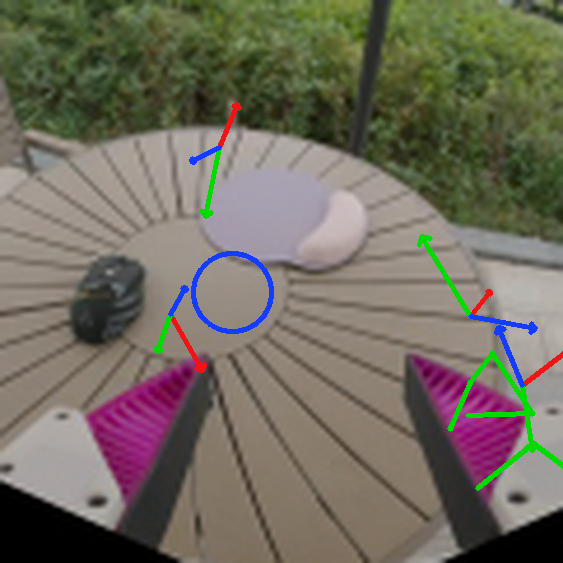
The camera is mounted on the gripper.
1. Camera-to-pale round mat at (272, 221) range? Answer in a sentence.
The distance between the lens and the pale round mat at (272, 221) is 596 mm.
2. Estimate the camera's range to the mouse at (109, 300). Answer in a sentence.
The photo places the mouse at (109, 300) at a depth of 435 mm.
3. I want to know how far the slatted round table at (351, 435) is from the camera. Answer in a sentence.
Along the camera's viewing axis, the slatted round table at (351, 435) is 387 mm out.
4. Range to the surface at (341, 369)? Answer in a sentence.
The camera's distance to the surface at (341, 369) comes out to 440 mm.
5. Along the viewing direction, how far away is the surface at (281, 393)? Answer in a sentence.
In this image, the depth of the surface at (281, 393) is roughly 417 mm.
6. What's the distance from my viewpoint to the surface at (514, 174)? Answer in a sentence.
From the viewpoint of this photo, the surface at (514, 174) is 1842 mm away.
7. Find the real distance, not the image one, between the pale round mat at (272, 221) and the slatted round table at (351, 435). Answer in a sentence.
The pale round mat at (272, 221) and the slatted round table at (351, 435) are 332 mm apart.
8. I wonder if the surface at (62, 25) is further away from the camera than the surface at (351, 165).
yes
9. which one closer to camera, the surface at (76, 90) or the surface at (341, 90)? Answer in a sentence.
Comparing the surface at (76, 90) with the surface at (341, 90), the nearer to the camera is the surface at (341, 90).
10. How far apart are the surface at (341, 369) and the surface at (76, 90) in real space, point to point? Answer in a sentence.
The surface at (76, 90) lies at a distance from the surface at (341, 369) of about 2363 mm.
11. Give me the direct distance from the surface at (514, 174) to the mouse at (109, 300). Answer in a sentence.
The direct distance between the surface at (514, 174) and the mouse at (109, 300) works out to 2075 mm.
